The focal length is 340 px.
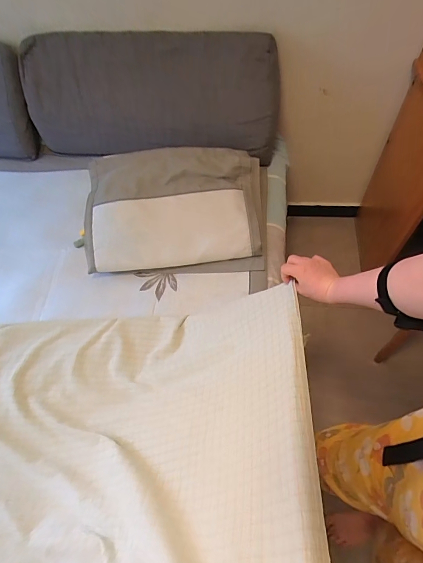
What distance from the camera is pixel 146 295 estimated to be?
994mm

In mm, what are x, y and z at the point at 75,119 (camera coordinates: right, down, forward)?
(-497, -593, 1223)

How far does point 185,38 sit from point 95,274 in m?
0.796

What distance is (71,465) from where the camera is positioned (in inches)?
29.00

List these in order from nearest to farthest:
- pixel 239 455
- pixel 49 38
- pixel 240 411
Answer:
pixel 239 455 < pixel 240 411 < pixel 49 38

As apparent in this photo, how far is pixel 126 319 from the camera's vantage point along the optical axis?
3.089ft

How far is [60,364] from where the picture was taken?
873mm

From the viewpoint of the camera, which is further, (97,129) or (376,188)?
(376,188)

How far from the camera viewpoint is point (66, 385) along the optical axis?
844mm

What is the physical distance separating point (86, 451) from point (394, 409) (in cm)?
110.0

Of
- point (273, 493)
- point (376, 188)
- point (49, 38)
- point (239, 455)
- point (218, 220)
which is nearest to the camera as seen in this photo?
point (273, 493)

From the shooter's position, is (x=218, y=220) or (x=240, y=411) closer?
(x=240, y=411)

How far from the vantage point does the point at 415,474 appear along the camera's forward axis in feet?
1.561

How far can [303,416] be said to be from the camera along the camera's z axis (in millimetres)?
482

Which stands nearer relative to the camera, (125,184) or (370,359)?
(125,184)

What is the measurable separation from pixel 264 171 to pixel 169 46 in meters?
0.505

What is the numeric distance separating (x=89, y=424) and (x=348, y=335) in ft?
3.463

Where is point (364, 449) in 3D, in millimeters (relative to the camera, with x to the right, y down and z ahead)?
(294, 324, 647)

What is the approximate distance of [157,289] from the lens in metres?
1.007

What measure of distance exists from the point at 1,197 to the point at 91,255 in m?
0.509

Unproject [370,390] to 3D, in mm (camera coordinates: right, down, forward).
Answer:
(621, 426, 1308)

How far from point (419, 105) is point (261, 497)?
1.178m

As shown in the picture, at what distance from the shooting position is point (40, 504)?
2.336ft
